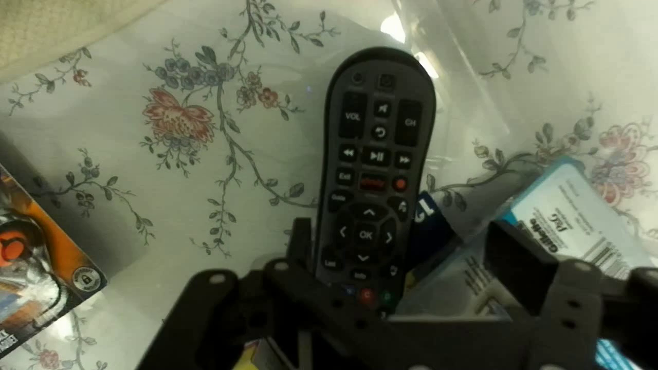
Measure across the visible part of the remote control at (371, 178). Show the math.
Actual size ≈ 4.6 cm
Opposite edges: (322, 169), (419, 187)
Apparent size = √((419 − 322)² + (187 − 169)²) = 99 px
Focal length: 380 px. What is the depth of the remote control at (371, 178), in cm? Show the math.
Depth = focal length × actual size / apparent size = 380 × 4.6 / 99 = 17.7 cm
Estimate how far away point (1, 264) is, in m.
0.198
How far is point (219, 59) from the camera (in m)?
0.196
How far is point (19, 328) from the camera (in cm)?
20.7
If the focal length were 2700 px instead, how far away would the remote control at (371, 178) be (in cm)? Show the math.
Depth = focal length × actual size / apparent size = 2700 × 4.6 / 99 = 125.5 cm
